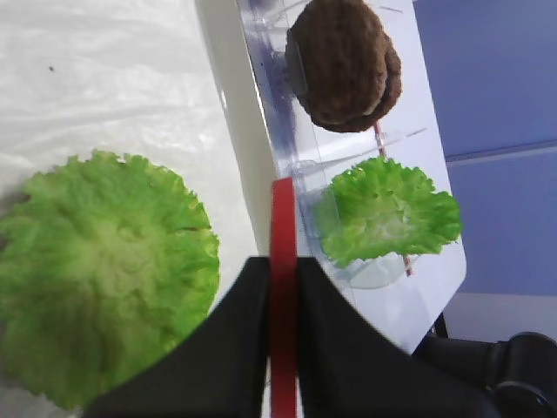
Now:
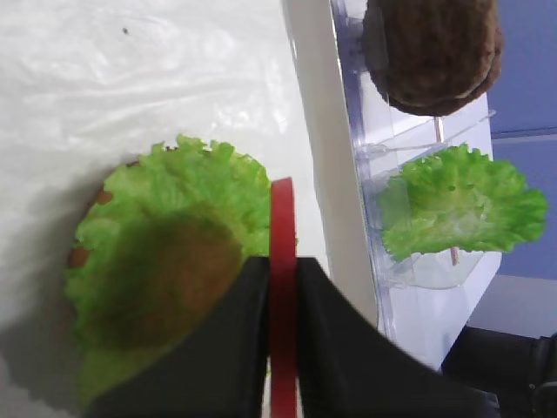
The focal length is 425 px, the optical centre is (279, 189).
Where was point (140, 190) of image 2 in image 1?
[57, 192]
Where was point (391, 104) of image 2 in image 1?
[316, 124]
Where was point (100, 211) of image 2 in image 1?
[19, 208]
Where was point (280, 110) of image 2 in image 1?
[206, 131]
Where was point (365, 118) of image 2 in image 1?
[297, 139]
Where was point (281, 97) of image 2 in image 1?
[206, 120]
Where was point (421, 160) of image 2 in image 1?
[347, 172]
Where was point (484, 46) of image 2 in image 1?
[375, 69]
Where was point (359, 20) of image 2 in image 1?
[282, 53]
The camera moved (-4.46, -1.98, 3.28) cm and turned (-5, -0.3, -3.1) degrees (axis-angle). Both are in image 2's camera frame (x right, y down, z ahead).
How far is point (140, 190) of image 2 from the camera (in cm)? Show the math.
In image 1: (57, 192)
Lens distortion: small
Corrected for the turn = (57, 192) rotated by (5, 0.3, 3.1) degrees = (60, 143)
Parallax in x = 60 - 140 = -80 px
Pixels from centre = 60 - 279 = -219 px
Depth = (focal length * move right - pixels from centre * move ahead) / parallax = (425 * (-4.46) - (-219) * 3.28) / (-80) = (-1895.5 - (-718.32)) / (-80) = -1177.18 / (-80) = 14.7 cm
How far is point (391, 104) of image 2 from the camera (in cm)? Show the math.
In image 1: (316, 124)
Lens distortion: small
Corrected for the turn = (316, 124) rotated by (5, 0.3, 3.1) degrees = (323, 88)
Parallax in x = 323 - 391 = -68 px
Pixels from centre = 323 - 279 = 44 px
Depth = (focal length * move right - pixels from centre * move ahead) / parallax = (425 * (-4.46) - 44 * 3.28) / (-68) = (-1895.5 - 144.32) / (-68) = -2039.82 / (-68) = 30.0 cm
